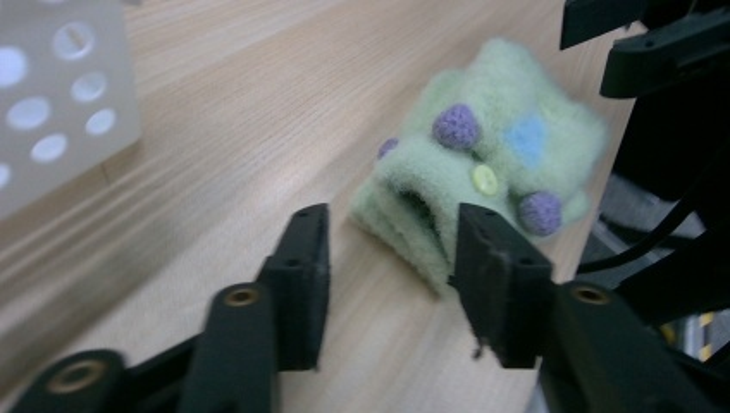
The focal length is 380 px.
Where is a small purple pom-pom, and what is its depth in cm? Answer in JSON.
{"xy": [455, 124], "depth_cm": 13.4}
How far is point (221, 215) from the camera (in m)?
0.134
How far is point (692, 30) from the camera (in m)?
0.134
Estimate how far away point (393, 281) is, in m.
0.147
